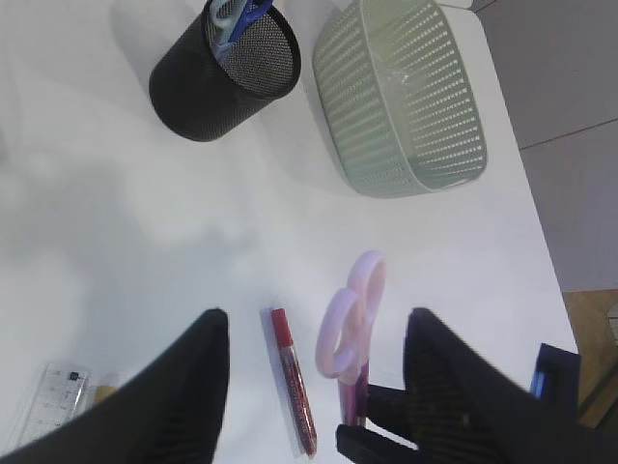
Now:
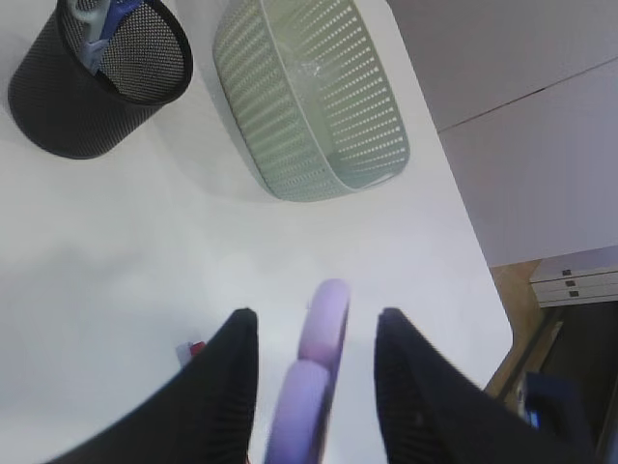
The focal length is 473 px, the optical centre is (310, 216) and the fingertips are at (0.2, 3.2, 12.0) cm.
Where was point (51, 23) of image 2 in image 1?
[196, 24]
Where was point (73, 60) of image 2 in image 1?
[210, 57]
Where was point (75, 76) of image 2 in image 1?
[208, 71]
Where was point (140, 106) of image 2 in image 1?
[255, 99]
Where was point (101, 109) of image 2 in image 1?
[225, 99]
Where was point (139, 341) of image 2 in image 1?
[230, 300]
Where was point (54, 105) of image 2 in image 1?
[187, 94]
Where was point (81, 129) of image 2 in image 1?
[205, 115]
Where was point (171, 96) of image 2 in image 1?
[281, 92]
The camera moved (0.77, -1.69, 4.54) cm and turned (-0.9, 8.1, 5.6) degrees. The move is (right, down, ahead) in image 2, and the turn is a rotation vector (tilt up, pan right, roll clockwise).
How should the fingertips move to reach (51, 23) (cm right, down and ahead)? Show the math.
Match in image 1: (196, 24)
Lens distortion: small
Without the rotation = (196, 24) rotated by (0.9, -8.1, -5.6) degrees = (101, 22)
Disparity in x = 101 - 51 = 50 px
Pixels from centre = 101 - 310 = -209 px
Depth = (focal length × move right - pixels from centre × move ahead) / disparity = (473 × 0.77 - (-209) × 4.54) / 50 = (364.21 - (-948.86)) / 50 = 1313.07 / 50 = 26.3 cm
Right of the camera ≈ -14.2 cm
Down from the camera ≈ -10.5 cm
From the fingertips = (right, down, depth) - fingertips = (-14.2, -10.5, 26.3) - (0.2, 3.2, 12.0) = (-14.4, -13.7, 14.3) cm
Would closing now pinch that exact spot? no
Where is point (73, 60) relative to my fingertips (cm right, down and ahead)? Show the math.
Match in image 1: (210, 57)
Lens distortion: small
Without the rotation = (210, 57) rotated by (0.9, -8.1, -5.6) degrees = (120, 56)
Disparity in x = 120 - 73 = 47 px
Pixels from centre = 120 - 310 = -190 px
Depth = (focal length × move right - pixels from centre × move ahead) / disparity = (473 × 0.77 - (-190) × 4.54) / 47 = (364.21 - (-862.6)) / 47 = 1226.81 / 47 = 26.1 cm
Right of the camera ≈ -12.9 cm
Down from the camera ≈ -8.5 cm
From the fingertips = (right, down, depth) - fingertips = (-12.9, -8.5, 26.1) - (0.2, 3.2, 12.0) = (-13.1, -11.7, 14.1) cm
Would closing now pinch that exact spot? no
